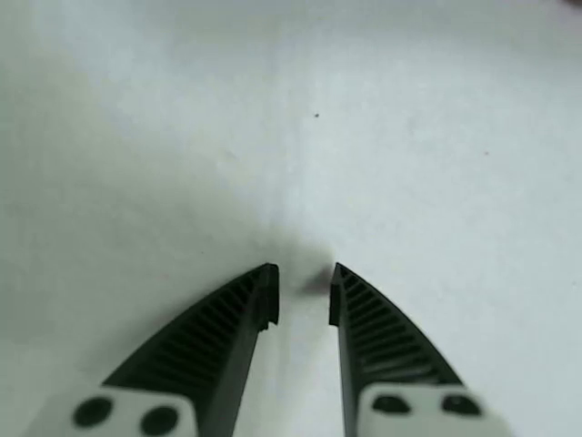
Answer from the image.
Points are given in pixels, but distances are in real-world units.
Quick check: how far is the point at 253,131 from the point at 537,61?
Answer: 9.1 centimetres
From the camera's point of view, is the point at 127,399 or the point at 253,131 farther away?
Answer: the point at 253,131
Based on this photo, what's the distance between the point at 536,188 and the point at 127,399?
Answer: 13.0 centimetres
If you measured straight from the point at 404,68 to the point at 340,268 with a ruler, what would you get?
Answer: 6.0 centimetres
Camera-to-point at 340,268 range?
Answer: 11.9 centimetres
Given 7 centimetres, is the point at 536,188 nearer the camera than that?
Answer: no
